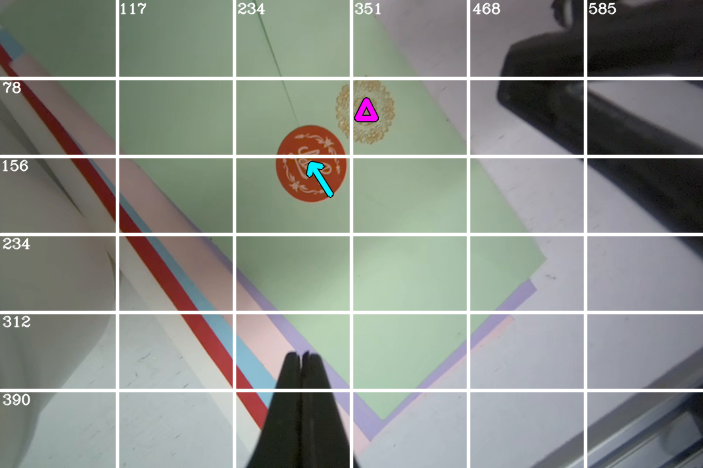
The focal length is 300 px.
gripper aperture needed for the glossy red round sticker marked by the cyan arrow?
32 mm
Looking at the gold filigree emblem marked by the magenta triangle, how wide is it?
27 mm
